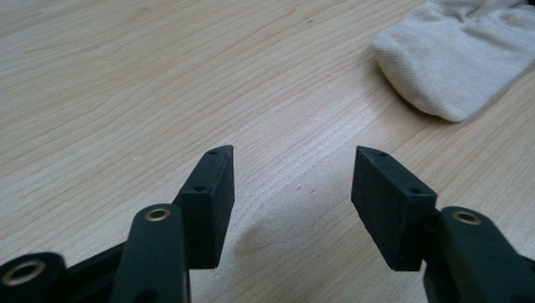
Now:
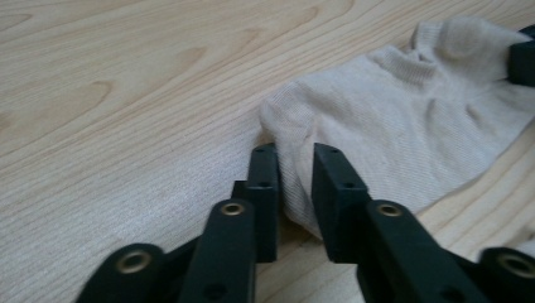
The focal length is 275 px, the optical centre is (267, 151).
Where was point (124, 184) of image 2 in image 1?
[202, 19]
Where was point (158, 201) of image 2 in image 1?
[219, 22]
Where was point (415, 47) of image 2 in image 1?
out of view
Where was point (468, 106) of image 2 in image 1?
out of view
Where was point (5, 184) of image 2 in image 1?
[150, 25]
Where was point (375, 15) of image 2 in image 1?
out of view
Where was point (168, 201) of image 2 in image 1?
[224, 22]
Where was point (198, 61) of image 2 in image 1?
out of view
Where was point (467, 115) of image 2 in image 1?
out of view
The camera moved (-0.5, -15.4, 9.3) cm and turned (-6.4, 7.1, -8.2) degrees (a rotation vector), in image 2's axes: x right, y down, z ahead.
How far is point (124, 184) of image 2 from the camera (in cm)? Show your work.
In image 1: (202, 19)
Lens distortion: small
Corrected for the turn = (202, 19) rotated by (6.4, -7.1, 8.2) degrees = (183, -38)
Shift in y = -38 - 184 = -222 px
Pixels from centre = -38 - 151 = -189 px
Depth = (focal length * move down - pixels from centre * move ahead) / shift = (275 * (-15.4) - (-189) * 9.3) / (-222) = (-4235 - (-1757.7)) / (-222) = -2477.3 / (-222) = 11.2 cm
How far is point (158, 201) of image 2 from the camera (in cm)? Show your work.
In image 1: (219, 22)
Lens distortion: small
Corrected for the turn = (219, 22) rotated by (6.4, -7.1, 8.2) degrees = (202, -31)
Shift in y = -31 - 201 = -232 px
Pixels from centre = -31 - 151 = -182 px
Depth = (focal length * move down - pixels from centre * move ahead) / shift = (275 * (-15.4) - (-182) * 9.3) / (-232) = (-4235 - (-1692.6)) / (-232) = -2542.4 / (-232) = 11.0 cm
